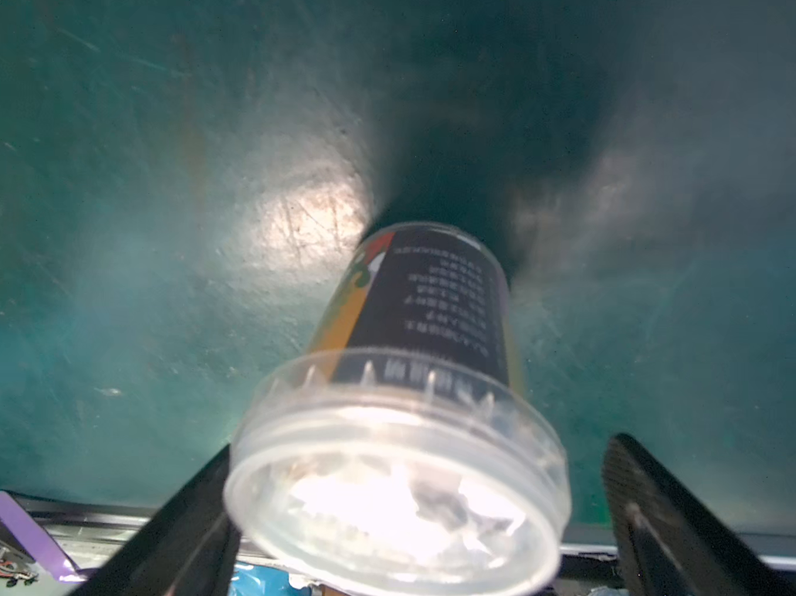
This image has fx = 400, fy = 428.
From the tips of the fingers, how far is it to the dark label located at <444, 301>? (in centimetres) 4.3 cm
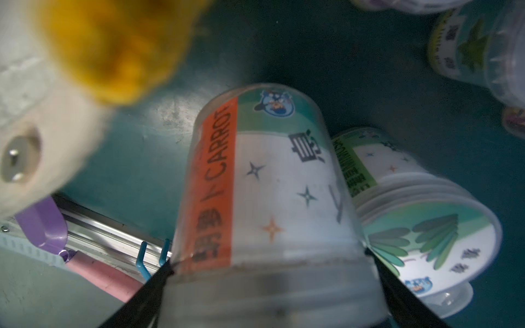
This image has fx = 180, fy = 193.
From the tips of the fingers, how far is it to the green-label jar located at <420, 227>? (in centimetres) 7.7 cm
